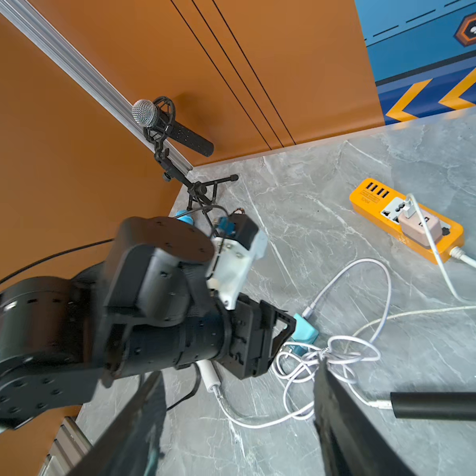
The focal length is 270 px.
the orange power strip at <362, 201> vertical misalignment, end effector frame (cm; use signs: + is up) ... -6.4
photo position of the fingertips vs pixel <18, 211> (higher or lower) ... lower
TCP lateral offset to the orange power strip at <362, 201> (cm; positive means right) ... 19.4
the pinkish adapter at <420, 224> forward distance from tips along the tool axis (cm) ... 23.2
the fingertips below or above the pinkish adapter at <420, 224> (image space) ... below
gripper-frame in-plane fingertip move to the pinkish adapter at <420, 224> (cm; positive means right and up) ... 21.6, -4.9
